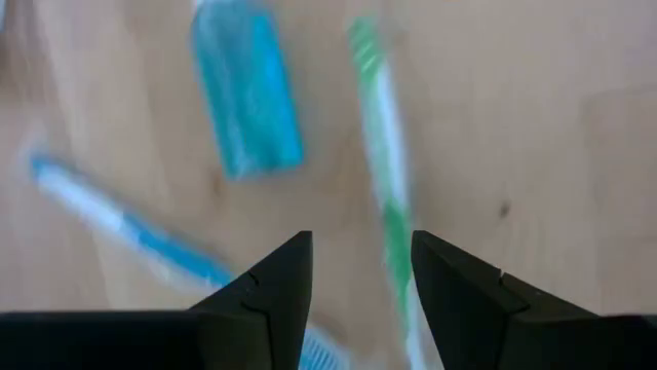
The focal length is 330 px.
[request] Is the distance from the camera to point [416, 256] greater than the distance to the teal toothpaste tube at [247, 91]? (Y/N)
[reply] N
